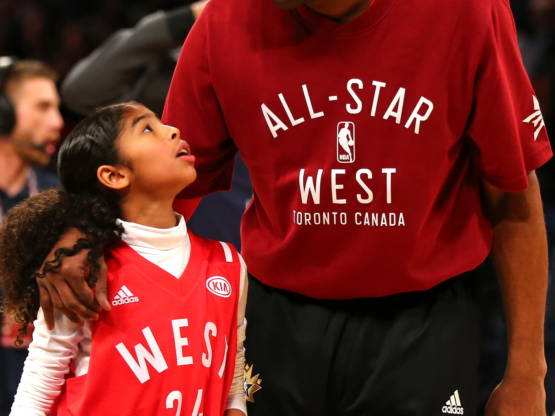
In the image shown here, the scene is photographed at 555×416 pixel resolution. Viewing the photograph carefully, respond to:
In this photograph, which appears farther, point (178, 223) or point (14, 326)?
point (14, 326)

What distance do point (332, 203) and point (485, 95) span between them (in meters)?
0.36

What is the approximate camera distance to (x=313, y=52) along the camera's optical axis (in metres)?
4.98

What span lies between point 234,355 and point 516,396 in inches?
24.3

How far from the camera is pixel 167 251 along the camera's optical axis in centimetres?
548

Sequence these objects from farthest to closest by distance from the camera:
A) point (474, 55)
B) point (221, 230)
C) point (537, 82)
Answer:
point (537, 82) > point (221, 230) > point (474, 55)

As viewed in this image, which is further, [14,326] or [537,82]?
[537,82]

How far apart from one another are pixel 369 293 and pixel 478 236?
319 mm

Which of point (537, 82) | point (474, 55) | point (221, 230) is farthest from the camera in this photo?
point (537, 82)

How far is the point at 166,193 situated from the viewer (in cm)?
541

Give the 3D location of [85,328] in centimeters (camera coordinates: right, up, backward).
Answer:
(-40, -25, -526)

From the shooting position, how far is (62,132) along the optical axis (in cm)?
1145

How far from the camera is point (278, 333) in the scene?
5169 millimetres

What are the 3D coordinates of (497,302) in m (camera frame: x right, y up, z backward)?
(0.86, -0.37, -9.78)

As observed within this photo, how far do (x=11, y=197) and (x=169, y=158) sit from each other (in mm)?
5261

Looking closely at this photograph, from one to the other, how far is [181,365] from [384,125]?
0.72 metres

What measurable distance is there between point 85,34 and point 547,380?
13.7 meters

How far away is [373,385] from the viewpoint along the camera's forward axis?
4959 mm

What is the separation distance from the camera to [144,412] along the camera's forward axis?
5198 millimetres

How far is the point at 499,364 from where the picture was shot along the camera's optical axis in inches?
370

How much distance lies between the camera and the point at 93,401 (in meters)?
5.21

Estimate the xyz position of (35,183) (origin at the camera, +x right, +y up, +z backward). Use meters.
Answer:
(-1.03, 0.10, -10.70)

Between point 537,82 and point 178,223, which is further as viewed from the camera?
point 537,82
